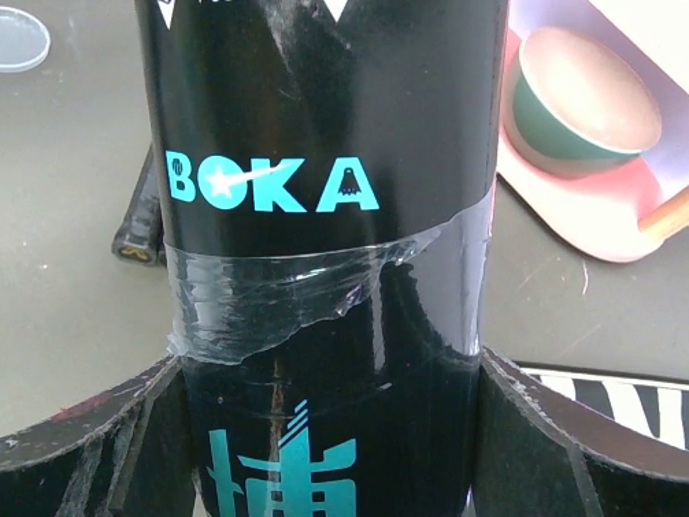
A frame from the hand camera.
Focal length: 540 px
how far away is the spot at 160,341 from the spot at 13,114
[millimetres]
210

How far is the spot at 169,301 from the spot at 466,317, in millimetres?
304

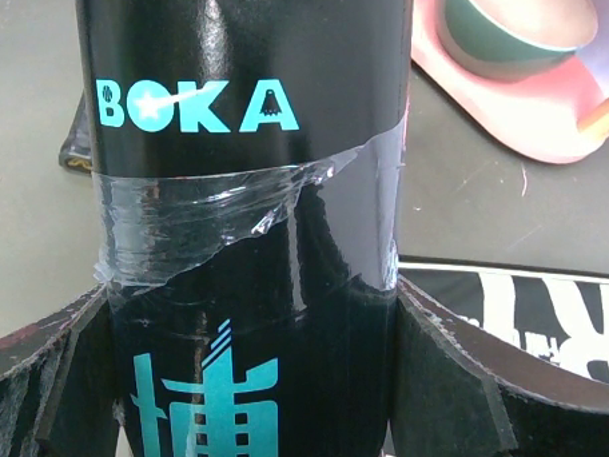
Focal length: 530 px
how far away is the spot at 604,402 from the spot at 554,140
[millimetres]
514

How far is the spot at 446,185 from the spot at 302,166, in millimetres?
420

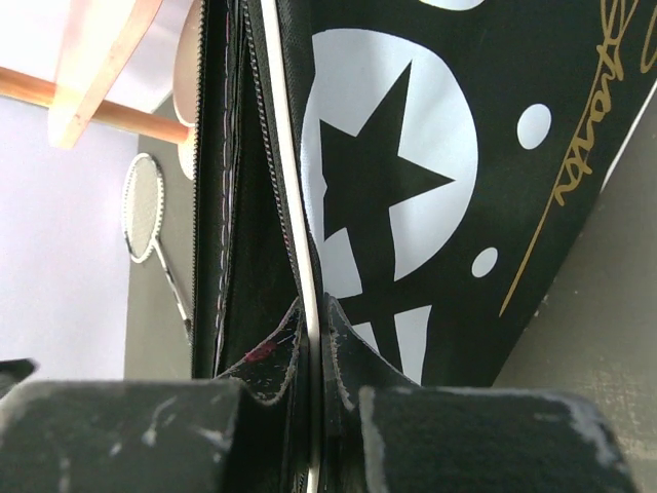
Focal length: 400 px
how far away is the spot at 435,428 from the spot at 31,127
[millimetres]
966

How far is the spot at 97,46 from the spot at 469,449, in millimetres?
399

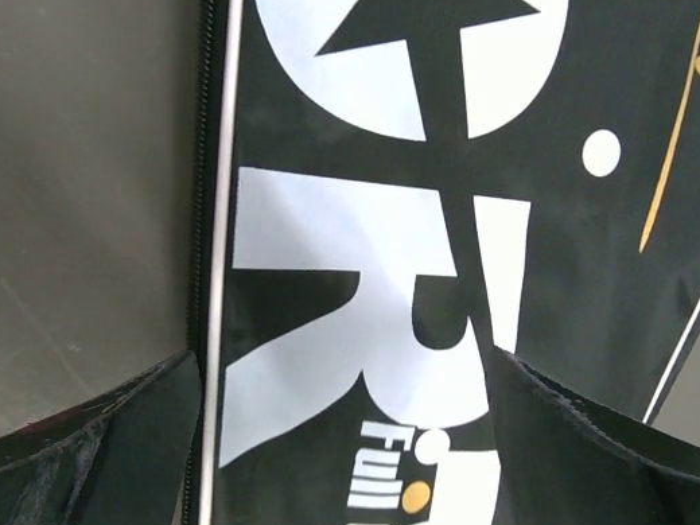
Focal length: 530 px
how far away is the spot at 24,4 from the spot at 512,478
[millimetres]
177

How far is the spot at 209,247 from the spot at 199,366, in millimetres?
34

